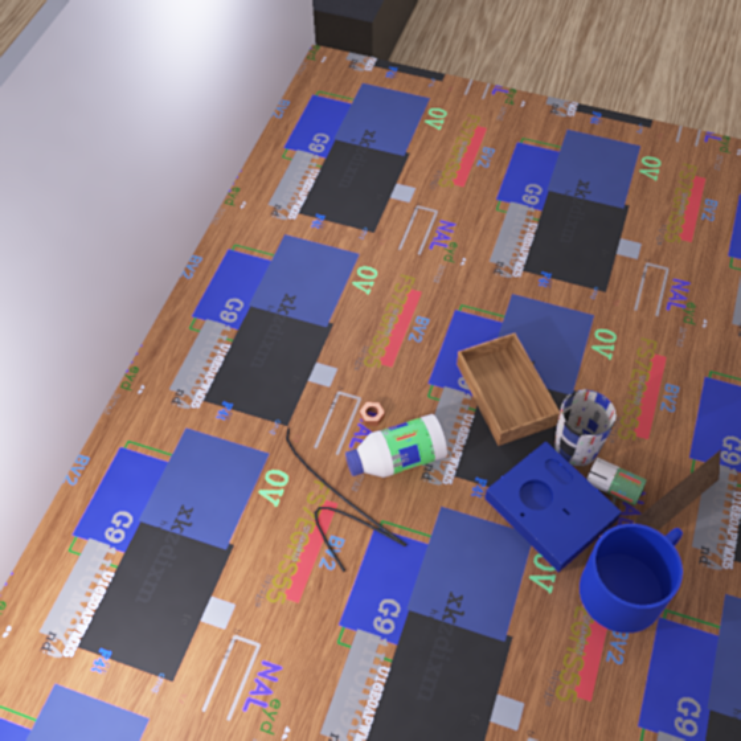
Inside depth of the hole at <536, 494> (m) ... 0.01
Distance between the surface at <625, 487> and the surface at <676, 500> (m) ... 0.06
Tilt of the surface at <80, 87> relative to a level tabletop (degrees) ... 90
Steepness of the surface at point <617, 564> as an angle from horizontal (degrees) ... 0
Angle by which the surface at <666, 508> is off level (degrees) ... 72
